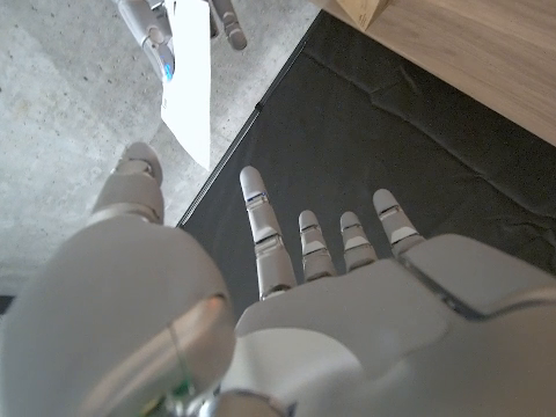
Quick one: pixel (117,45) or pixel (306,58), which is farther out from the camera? pixel (306,58)
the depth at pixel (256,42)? 85.5 centimetres
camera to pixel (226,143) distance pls 104.9 centimetres
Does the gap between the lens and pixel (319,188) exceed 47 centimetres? yes
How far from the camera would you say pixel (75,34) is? 66.1 centimetres
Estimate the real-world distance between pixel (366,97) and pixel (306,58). 29.9 centimetres
